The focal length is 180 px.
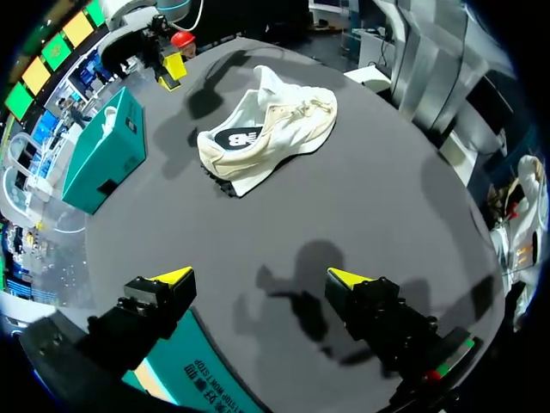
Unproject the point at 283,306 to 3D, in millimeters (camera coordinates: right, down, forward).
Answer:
(21, 147, 237)

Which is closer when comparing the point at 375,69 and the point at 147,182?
the point at 147,182

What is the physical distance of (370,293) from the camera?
63 mm

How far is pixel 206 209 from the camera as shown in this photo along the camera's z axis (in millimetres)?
313

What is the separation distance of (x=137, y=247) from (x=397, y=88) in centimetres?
103.8

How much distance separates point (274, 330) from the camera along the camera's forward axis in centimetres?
22.5

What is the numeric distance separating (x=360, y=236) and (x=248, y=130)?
245mm

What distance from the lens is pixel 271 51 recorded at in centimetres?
51.6

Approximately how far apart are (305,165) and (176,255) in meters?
0.28

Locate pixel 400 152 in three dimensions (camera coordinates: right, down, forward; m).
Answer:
(0.268, -0.108, 0.287)

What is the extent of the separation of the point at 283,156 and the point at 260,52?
572mm

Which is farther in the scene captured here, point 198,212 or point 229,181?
point 198,212

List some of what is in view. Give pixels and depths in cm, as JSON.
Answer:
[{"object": "sneaker", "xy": [271, 129], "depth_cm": 23.9}]

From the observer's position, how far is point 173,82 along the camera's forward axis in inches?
7.88

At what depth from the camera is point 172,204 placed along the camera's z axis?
332 millimetres

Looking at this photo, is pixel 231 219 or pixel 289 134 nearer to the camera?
pixel 289 134

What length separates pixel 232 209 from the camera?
304 mm

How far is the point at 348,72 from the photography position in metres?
0.71
